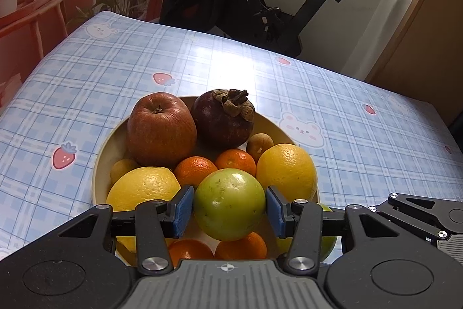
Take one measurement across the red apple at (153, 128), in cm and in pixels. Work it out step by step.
Actual size ≈ 5.6 cm
Edges: (127, 128), (196, 130)
Size in the image = sqrt((196 - 127)^2 + (130 - 128)^2) = 69 px
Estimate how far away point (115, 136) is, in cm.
20.2
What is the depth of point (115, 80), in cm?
28.3
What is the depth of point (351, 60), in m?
1.084
